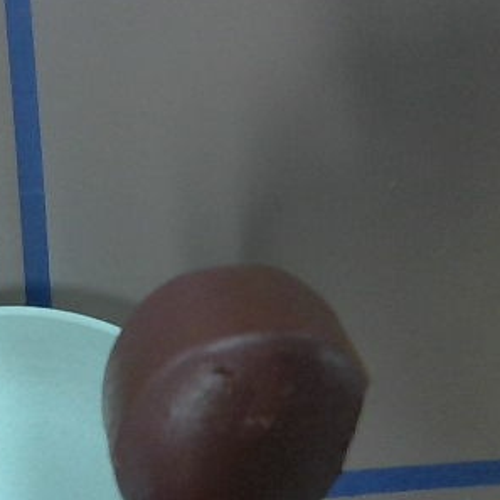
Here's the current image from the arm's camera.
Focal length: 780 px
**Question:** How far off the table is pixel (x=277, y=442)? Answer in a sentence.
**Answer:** Relative to the table, the height of pixel (x=277, y=442) is 18.0 centimeters.

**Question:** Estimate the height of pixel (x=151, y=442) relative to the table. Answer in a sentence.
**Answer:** Pixel (x=151, y=442) is 17.8 centimeters above the table.

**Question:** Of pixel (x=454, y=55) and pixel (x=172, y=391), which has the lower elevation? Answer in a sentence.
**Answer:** Of pixel (x=454, y=55) and pixel (x=172, y=391), pixel (x=454, y=55) is lower.

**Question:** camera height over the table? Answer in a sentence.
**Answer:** The lens's height over the table is 30.4 centimeters.

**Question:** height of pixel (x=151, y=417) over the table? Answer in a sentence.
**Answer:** Relative to the table, the height of pixel (x=151, y=417) is 17.9 centimeters.

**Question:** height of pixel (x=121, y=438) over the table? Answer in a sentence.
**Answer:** Measured up from the table, pixel (x=121, y=438) is at 17.4 centimeters.

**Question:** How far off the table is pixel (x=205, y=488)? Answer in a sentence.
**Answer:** Measured up from the table, pixel (x=205, y=488) is at 17.9 centimeters.

